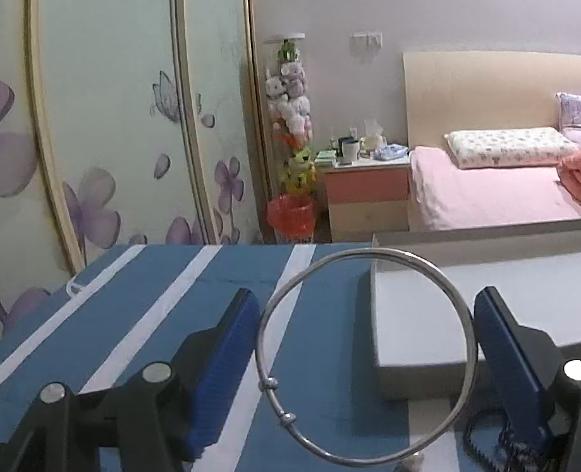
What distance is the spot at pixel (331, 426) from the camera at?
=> The spot at pixel (331, 426) sits about 22.8 cm away.
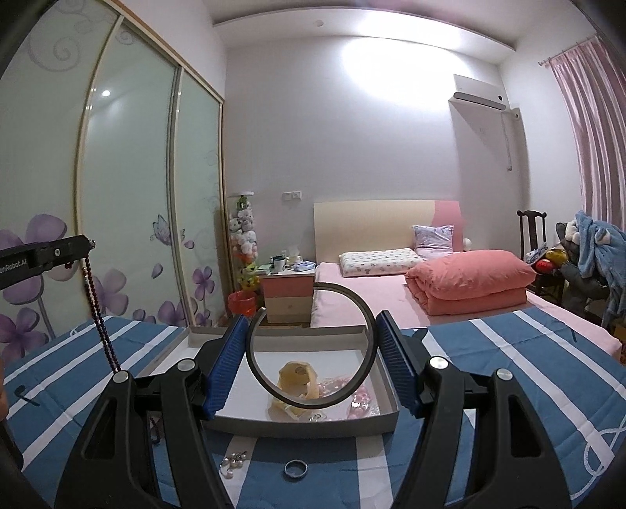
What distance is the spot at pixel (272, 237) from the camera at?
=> The spot at pixel (272, 237) sits about 226.0 cm away.
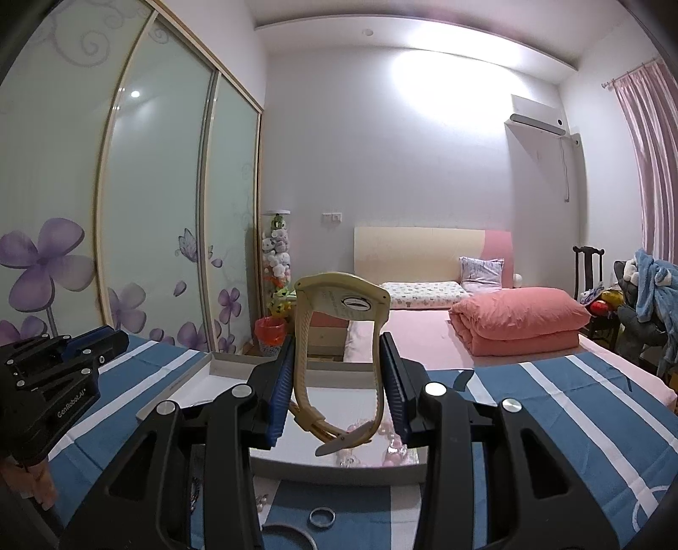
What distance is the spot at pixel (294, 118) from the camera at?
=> The spot at pixel (294, 118) sits about 212.8 cm away.
